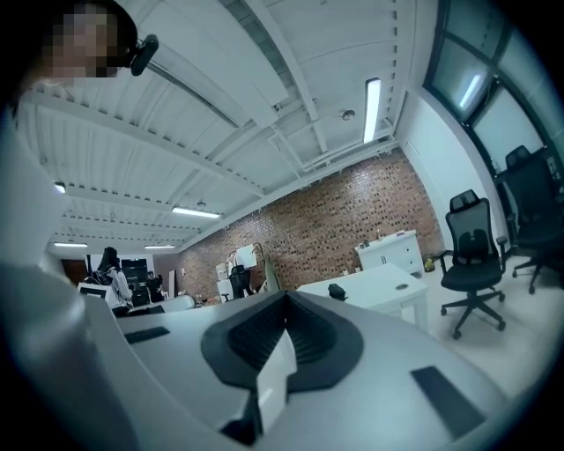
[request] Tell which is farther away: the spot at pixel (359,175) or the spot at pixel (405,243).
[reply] The spot at pixel (359,175).
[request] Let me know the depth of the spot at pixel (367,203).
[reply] 2.31 m.
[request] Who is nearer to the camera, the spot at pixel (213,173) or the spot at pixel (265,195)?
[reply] The spot at pixel (213,173).
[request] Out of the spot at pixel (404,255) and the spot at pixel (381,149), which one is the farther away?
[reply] The spot at pixel (381,149).
